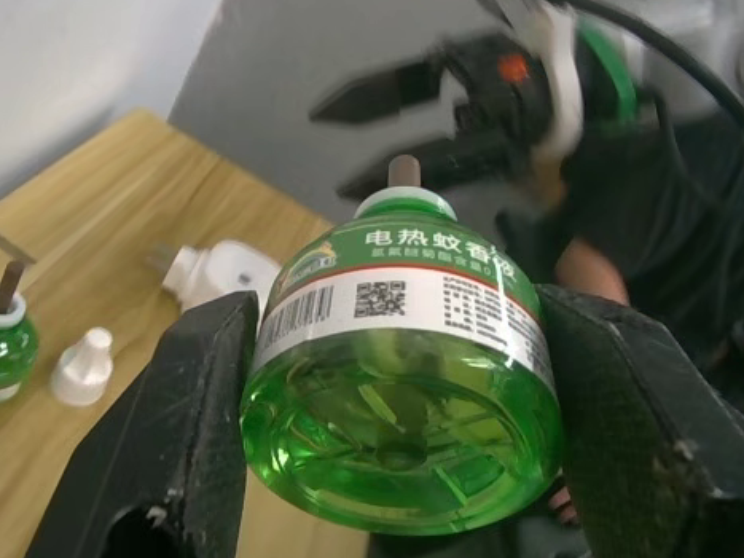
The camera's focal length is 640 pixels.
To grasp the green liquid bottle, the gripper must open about 4.8 cm.
